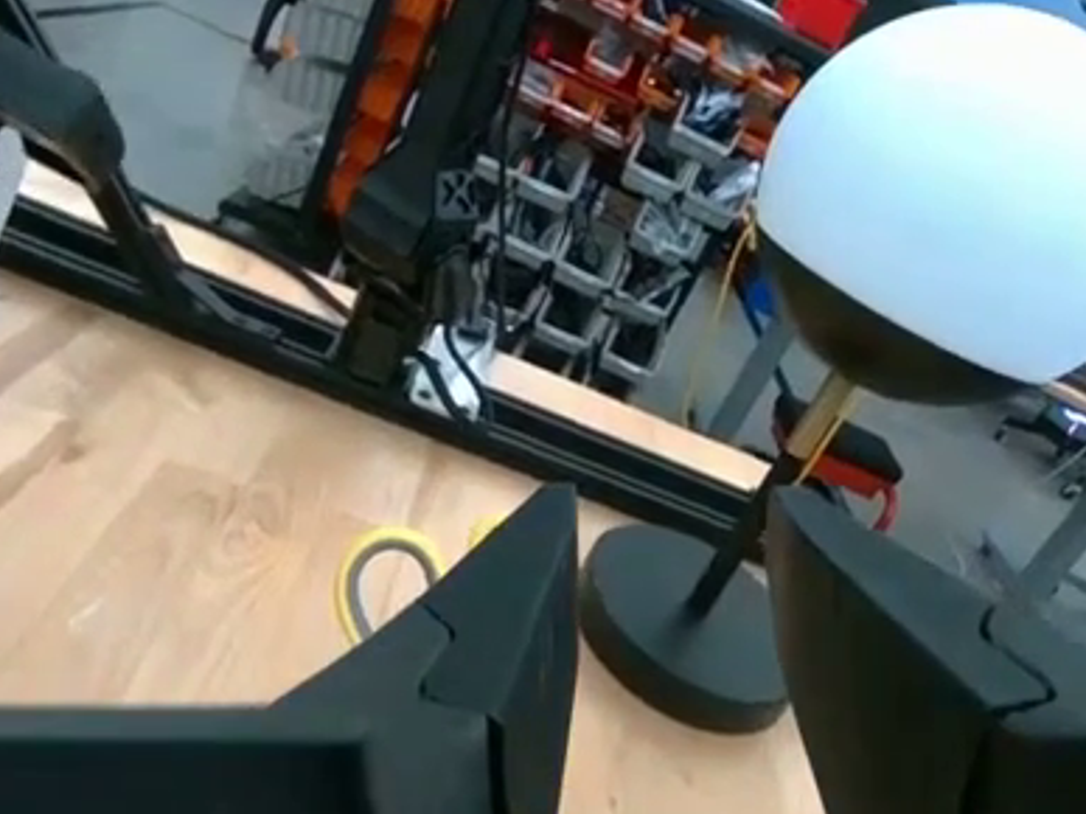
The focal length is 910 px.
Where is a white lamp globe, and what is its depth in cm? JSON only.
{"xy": [972, 169], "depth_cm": 39.7}
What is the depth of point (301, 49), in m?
2.725
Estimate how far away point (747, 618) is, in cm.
57.0
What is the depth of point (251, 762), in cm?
3.4
